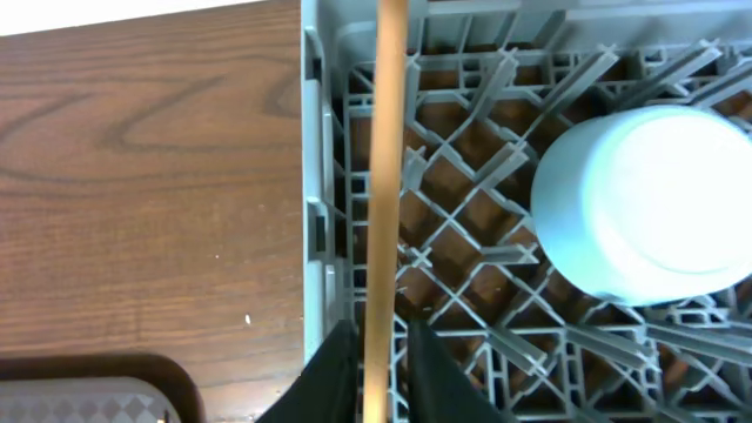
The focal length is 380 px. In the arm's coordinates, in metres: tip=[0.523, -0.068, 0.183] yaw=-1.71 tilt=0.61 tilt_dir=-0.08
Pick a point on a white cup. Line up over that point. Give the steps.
White cup: pixel (640, 205)
Going straight down, the gripper lands at: (384, 304)
Error right in the image ≈ 0.131 m
Error up in the image ≈ 0.055 m
Image right, in the arm's axes = (cos(yaw), sin(yaw)) = (cos(-1.71), sin(-1.71)) = (-0.139, -0.990)
Image up, in the arm's axes = (-sin(yaw), cos(yaw)) = (0.990, -0.139)
Move = error right × image right + error up × image up = 0.131 × (-0.139, -0.990) + 0.055 × (0.990, -0.139) = (0.036, -0.137) m
Goal = tip + move = (0.523, -0.068) + (0.036, -0.137) = (0.559, -0.205) m
Length of the move = √(0.036² + (-0.137)²) = 0.142 m
Lined up to begin with (within 0.02 m)? 0.142 ≥ 0.02, so no
